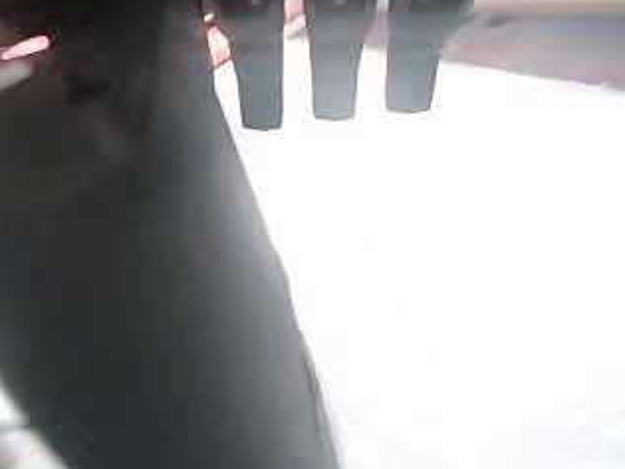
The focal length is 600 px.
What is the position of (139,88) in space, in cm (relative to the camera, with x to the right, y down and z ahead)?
(-1.6, -1.4, 5.5)

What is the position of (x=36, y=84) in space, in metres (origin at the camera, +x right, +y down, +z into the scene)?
(-0.024, -0.013, 0.050)

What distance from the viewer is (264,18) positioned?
0.108 m

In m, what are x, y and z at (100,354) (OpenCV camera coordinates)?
(-0.022, 0.012, 0.063)

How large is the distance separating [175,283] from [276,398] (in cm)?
2.3

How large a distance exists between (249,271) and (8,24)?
35 millimetres

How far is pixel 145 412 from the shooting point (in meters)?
0.068

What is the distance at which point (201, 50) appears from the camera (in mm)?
62

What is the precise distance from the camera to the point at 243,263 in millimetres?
68

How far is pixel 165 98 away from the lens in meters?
0.057

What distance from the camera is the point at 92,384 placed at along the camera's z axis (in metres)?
0.065

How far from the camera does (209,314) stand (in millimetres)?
66

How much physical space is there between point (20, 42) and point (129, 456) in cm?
4.7

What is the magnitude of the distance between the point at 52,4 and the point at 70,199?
0.018m

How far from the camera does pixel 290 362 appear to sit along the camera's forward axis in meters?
0.078

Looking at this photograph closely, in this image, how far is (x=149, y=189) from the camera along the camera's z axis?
0.058 m
